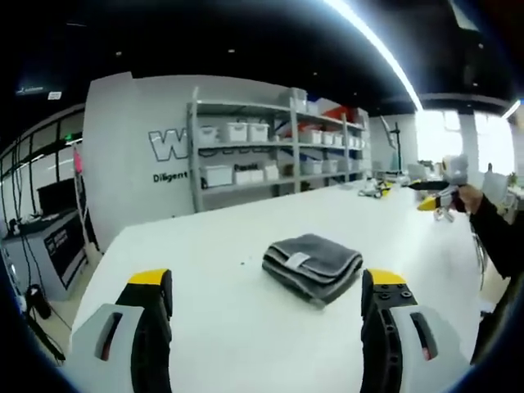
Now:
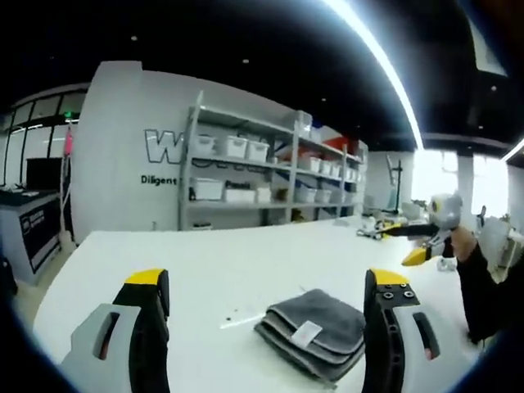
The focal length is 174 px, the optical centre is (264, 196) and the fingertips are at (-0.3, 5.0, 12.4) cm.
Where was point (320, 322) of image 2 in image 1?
[310, 253]
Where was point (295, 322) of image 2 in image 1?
[288, 253]
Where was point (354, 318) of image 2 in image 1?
[339, 250]
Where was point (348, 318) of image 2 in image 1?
[334, 251]
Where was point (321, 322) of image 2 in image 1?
[311, 253]
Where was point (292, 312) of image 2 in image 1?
[288, 247]
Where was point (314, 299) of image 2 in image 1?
[306, 238]
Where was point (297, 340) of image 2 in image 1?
[289, 265]
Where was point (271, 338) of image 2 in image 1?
[272, 268]
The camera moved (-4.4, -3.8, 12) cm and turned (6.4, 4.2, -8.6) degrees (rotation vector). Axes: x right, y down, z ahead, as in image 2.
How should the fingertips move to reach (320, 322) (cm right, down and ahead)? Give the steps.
Same point in image 1: (310, 253)
Lens distortion: too large to triangulate
Estimated depth: about 22.6 cm
Right of the camera: about 9.4 cm
Down from the camera: about 21.2 cm
Offset = (right, down, depth) - fingertips = (9.4, 21.2, 22.6) - (-0.3, 5.0, 12.4) = (9.7, 16.2, 10.2) cm
Between the fingers? no
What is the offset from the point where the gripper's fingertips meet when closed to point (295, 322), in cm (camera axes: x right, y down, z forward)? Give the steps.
Same point in image 1: (288, 253)
Lens distortion: too large to triangulate
Estimated depth: about 22.2 cm
Right of the camera: about 4.9 cm
Down from the camera: about 20.3 cm
Offset = (right, down, depth) - fingertips = (4.9, 20.3, 22.2) - (-0.3, 5.0, 12.4) = (5.2, 15.3, 9.8) cm
Between the fingers? no
